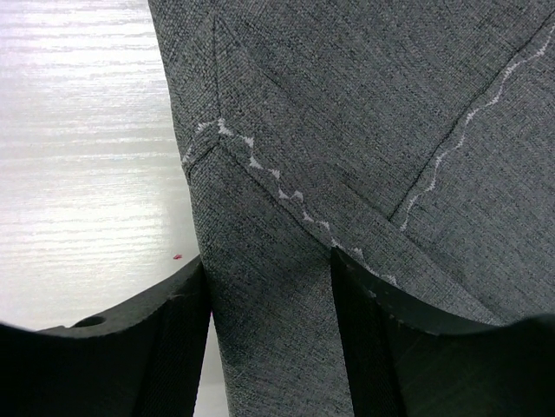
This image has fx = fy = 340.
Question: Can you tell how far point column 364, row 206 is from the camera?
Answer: 150mm

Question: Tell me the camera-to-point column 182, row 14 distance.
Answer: 111mm

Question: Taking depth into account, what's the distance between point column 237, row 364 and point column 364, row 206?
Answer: 89mm

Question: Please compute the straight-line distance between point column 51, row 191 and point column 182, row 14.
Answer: 87mm

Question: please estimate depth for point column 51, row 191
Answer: 137mm

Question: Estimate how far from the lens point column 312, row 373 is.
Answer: 160mm

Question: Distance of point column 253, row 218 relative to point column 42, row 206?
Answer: 88mm

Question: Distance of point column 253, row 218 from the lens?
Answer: 130mm

